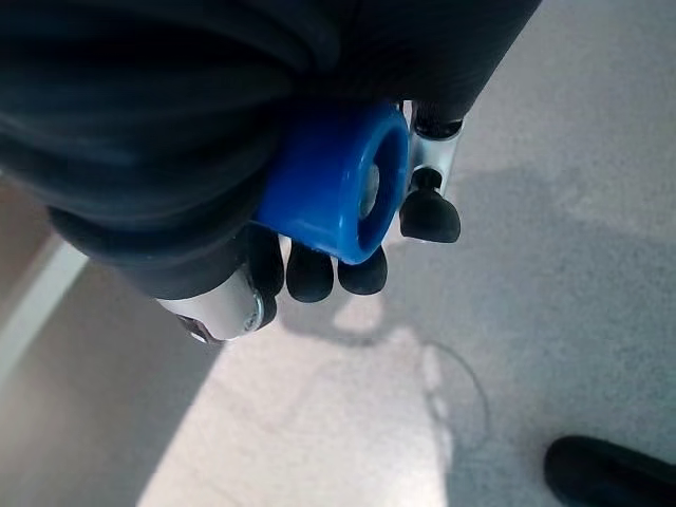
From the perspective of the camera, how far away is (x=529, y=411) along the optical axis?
14.24 inches

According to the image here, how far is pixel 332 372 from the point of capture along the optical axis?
0.432 metres

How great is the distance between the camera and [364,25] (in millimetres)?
69

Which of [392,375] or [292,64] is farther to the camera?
[392,375]

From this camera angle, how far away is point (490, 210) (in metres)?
0.455

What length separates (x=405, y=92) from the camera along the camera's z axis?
8.4cm

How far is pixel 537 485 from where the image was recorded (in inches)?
13.32

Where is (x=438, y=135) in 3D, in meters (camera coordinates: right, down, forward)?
(0.043, -0.049, 0.124)

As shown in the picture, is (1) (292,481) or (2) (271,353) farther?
(2) (271,353)

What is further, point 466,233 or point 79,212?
point 466,233

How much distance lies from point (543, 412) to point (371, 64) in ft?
1.347

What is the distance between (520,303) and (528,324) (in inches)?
1.03

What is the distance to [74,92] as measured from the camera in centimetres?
4.7

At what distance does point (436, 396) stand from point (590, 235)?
0.879ft

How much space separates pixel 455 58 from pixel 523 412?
15.60 inches

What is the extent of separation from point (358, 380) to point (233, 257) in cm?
36.6

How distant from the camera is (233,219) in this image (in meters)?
0.077

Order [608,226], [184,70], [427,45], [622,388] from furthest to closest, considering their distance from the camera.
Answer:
[608,226] > [622,388] > [427,45] > [184,70]

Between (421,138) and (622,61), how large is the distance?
1.874ft

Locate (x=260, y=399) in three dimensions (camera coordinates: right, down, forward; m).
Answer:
(-0.081, 0.172, 0.443)

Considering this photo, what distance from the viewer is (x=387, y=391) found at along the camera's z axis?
40.8cm

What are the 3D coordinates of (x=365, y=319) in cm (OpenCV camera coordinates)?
(5.9, 6.7, 44.6)

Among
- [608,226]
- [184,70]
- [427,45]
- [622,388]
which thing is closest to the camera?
[184,70]
